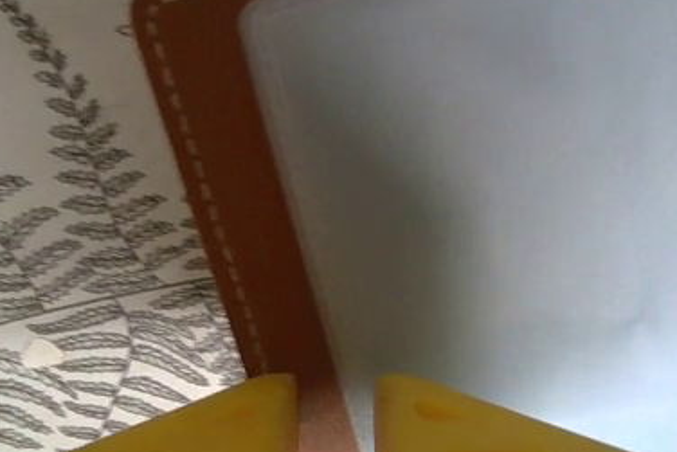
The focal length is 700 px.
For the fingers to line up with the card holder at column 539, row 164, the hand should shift 27mm right.
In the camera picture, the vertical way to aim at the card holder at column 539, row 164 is up.
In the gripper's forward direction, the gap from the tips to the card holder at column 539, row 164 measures 15mm.
